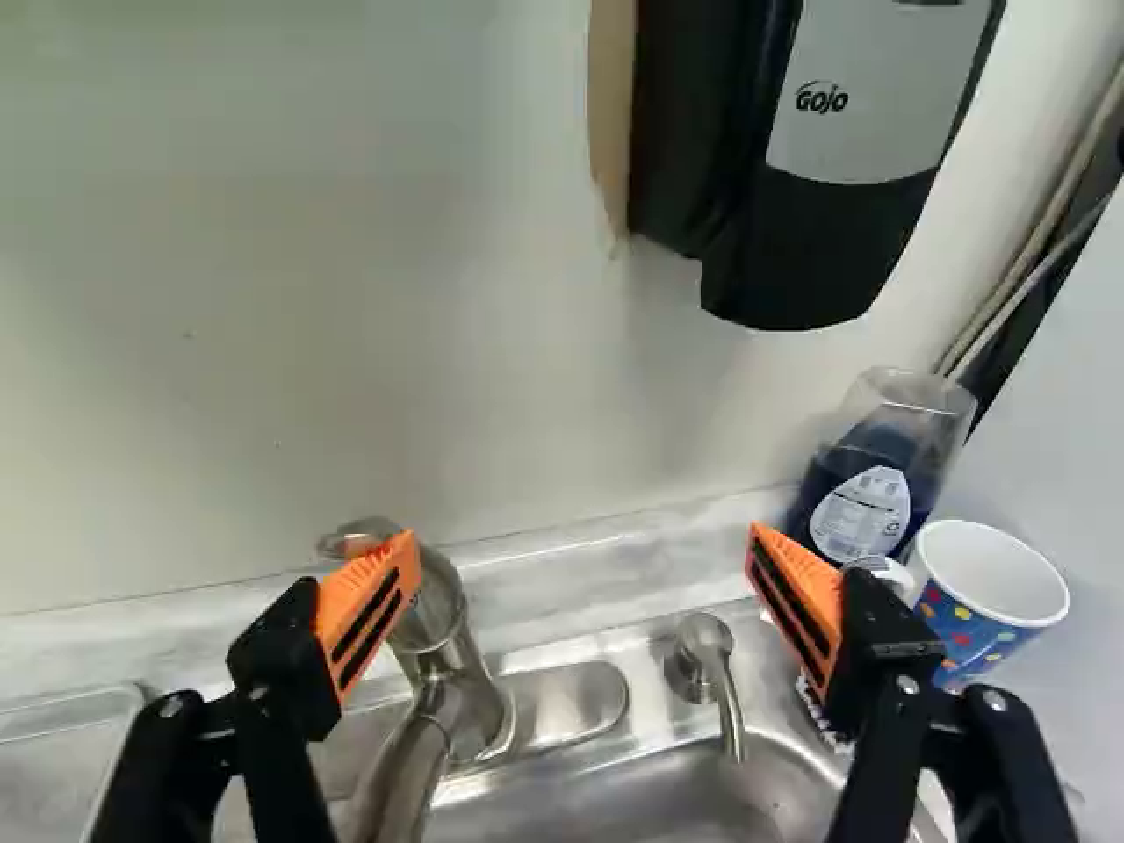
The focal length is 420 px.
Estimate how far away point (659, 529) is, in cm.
38.8
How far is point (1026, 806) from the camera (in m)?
0.08
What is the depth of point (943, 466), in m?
0.30
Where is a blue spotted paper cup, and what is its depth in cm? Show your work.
Pixel: (984, 608)
Edges: (969, 520), (1007, 655)
Apparent size = √((1007 − 969)² + (655 − 520)²) = 140 px
True size ≈ 9.3 cm
Depth = focal length × true size ÷ apparent size = 420 × 9.3 ÷ 140 = 27.9 cm
